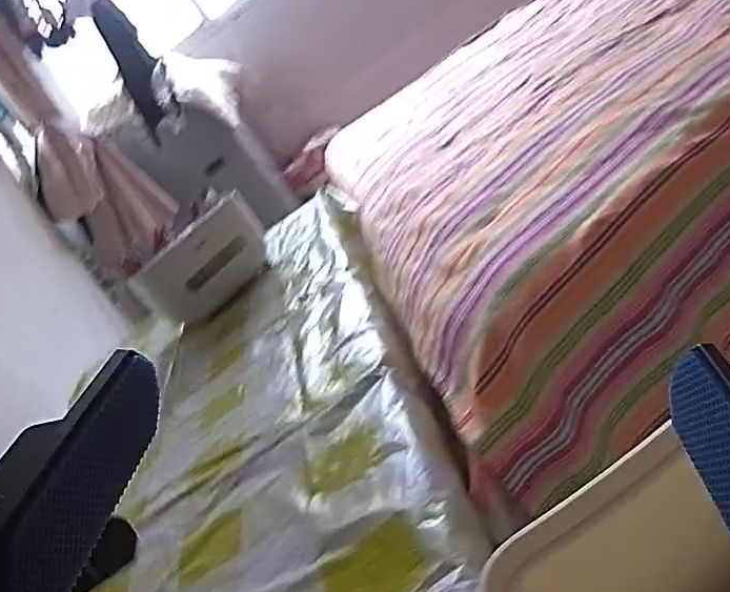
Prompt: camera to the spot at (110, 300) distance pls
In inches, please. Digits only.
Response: 73.3

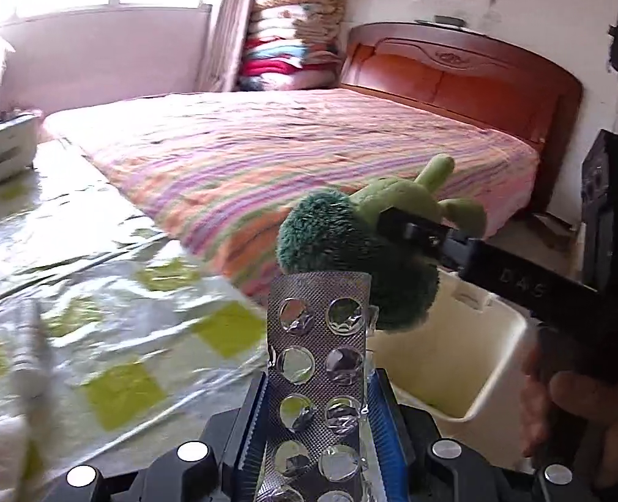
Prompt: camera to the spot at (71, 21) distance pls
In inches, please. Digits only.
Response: 72.8

